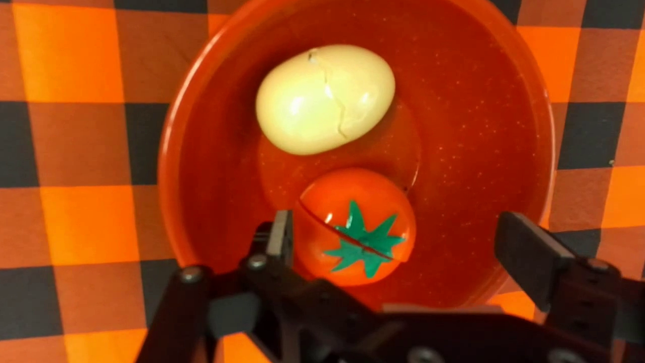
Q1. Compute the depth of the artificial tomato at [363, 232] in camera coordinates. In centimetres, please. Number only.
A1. 16.8

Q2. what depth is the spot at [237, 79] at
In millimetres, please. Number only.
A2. 163

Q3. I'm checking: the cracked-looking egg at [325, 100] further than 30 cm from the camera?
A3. No

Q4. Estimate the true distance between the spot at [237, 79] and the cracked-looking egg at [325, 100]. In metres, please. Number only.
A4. 0.041

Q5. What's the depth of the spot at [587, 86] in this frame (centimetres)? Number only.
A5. 22.4

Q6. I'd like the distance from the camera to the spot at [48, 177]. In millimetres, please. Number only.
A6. 184

